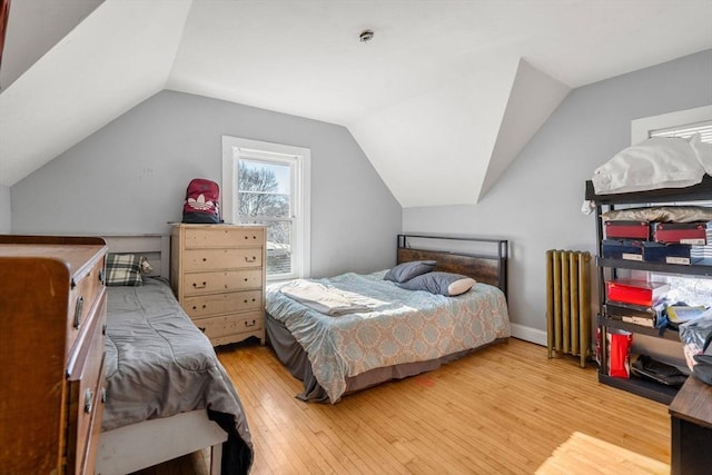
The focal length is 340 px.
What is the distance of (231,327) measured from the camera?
3016 mm

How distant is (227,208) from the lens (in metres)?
3.42

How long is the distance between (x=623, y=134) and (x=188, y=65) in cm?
346

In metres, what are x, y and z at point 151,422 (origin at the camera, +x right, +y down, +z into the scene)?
(-0.78, 0.71, 1.30)

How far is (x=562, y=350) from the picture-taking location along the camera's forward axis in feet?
9.42

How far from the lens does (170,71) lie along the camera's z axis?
2748mm

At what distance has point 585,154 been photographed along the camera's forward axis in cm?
290

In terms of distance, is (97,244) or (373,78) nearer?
(97,244)

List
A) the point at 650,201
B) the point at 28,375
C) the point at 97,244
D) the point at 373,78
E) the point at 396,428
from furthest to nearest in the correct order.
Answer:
1. the point at 373,78
2. the point at 650,201
3. the point at 396,428
4. the point at 97,244
5. the point at 28,375

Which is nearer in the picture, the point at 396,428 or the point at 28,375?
the point at 28,375

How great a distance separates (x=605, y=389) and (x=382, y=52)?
2.85 metres

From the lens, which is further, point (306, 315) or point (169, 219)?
point (169, 219)

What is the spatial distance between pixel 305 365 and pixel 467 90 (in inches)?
101

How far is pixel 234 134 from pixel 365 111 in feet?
4.60

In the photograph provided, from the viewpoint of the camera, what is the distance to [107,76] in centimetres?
196

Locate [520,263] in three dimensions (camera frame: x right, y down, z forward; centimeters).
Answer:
(162, 25, 337)

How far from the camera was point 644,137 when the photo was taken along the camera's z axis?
258 cm

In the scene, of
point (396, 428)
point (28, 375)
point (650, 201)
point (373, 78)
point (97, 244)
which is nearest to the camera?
point (28, 375)

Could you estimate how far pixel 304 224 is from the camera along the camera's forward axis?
12.8ft

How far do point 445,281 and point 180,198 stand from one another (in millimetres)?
2597

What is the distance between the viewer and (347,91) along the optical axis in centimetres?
317

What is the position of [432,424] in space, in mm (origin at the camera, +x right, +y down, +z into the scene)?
(441, 1082, 1971)

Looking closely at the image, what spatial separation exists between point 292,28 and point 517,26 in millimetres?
1405
